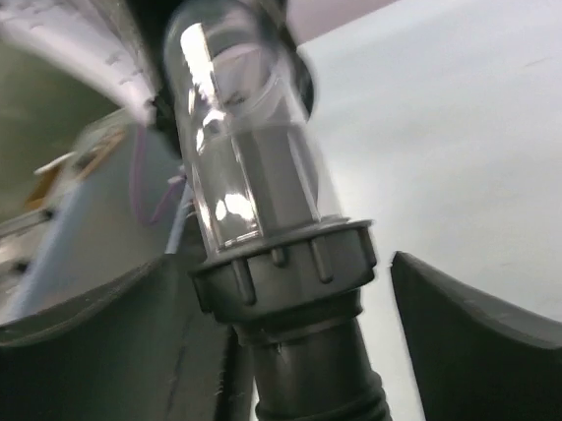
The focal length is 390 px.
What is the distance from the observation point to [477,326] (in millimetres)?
81

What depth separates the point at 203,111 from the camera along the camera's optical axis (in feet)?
0.466

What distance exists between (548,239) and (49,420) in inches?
14.01

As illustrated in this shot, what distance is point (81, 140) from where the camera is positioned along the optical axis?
93.8cm

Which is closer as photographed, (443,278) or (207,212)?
(443,278)

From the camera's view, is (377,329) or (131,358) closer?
(131,358)

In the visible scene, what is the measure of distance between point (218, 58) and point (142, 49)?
39 mm

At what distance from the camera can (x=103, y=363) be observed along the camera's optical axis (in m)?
0.091

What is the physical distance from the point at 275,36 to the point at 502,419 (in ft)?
0.470

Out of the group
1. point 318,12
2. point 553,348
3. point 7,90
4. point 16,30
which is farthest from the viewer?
point 7,90

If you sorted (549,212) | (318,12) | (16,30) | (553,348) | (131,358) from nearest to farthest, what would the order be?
1. (553,348)
2. (131,358)
3. (549,212)
4. (16,30)
5. (318,12)

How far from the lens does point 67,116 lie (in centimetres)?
146.0

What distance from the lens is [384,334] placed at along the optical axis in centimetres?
33.7

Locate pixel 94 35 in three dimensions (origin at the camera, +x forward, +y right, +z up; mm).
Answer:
(452, -219, 205)

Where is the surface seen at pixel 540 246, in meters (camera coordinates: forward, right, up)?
(0.309, 0.214, -0.030)

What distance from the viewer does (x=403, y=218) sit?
38.7 centimetres

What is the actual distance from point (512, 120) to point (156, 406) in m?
0.475

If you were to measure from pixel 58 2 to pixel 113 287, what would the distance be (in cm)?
47.2

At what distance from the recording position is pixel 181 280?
1.595 ft

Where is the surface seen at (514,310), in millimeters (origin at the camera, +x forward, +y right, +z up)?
(87, 54, -23)

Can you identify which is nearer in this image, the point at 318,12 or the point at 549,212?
the point at 549,212

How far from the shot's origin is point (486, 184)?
0.361 meters

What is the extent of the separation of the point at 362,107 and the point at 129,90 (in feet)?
0.955
